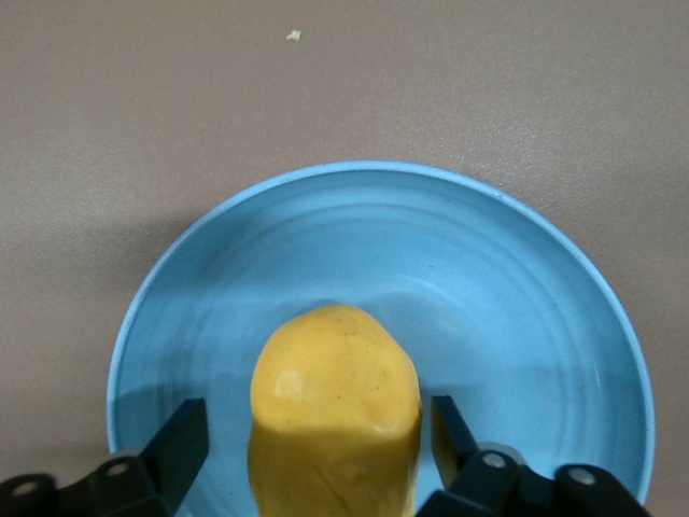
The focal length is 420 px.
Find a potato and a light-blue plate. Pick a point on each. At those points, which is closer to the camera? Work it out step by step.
Potato: pixel (335, 415), depth ≈ 12.2 cm
Light-blue plate: pixel (506, 290), depth ≈ 15.5 cm
Comparison: 12.2 < 15.5
Closer to the camera: potato
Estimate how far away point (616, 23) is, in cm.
15.0
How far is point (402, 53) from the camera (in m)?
0.157
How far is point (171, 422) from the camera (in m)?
0.134
